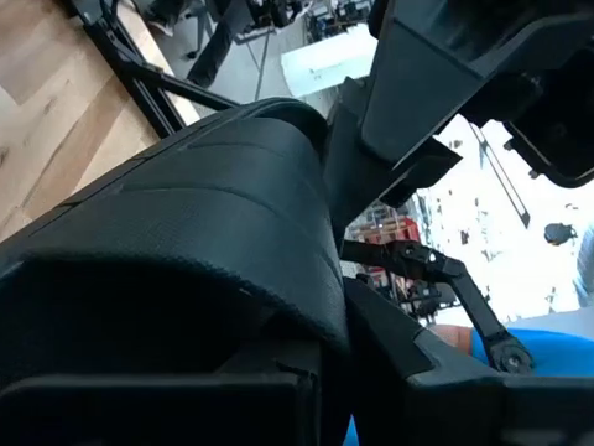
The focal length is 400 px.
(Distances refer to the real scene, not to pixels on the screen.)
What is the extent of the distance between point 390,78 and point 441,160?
0.042 metres

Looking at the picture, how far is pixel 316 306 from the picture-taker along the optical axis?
74 mm

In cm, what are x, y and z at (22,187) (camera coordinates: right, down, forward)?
(-29.3, -3.8, 42.9)

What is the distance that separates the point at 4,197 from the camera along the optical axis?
15.91 inches

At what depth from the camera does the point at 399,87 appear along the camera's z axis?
0.129 meters

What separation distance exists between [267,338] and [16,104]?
50.8 cm

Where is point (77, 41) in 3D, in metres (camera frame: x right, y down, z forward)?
(-0.312, -0.258, 0.571)

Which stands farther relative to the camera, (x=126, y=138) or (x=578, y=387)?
(x=126, y=138)

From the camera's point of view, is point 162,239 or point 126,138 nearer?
point 162,239

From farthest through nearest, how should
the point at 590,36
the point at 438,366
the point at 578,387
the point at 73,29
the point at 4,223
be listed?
the point at 73,29, the point at 4,223, the point at 590,36, the point at 438,366, the point at 578,387

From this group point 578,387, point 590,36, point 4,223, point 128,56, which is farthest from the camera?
point 128,56

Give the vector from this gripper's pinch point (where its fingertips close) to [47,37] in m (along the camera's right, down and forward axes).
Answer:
(-0.332, -0.258, 0.407)

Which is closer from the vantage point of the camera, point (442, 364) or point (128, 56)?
point (442, 364)

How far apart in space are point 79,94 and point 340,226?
1.806 feet

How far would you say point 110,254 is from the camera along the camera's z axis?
7.1 cm

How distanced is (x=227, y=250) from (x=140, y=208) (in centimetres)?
2.2

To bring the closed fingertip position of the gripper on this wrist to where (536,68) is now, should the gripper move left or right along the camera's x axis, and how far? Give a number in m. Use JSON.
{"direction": "right", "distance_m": 0.071}

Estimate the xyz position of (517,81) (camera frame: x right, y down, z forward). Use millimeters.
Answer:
(79, -51, 141)

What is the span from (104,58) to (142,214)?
2.150ft

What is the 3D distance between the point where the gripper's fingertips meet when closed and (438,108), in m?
0.069

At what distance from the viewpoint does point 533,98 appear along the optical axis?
0.146 meters

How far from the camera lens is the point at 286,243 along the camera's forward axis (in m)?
0.082

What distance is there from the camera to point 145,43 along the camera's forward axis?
68.1cm

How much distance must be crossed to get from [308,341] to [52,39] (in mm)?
614

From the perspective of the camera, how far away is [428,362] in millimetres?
61

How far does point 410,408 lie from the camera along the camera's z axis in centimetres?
5.1

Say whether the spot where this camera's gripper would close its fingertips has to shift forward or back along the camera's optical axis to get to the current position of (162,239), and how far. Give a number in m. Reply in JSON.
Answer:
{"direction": "back", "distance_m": 0.037}
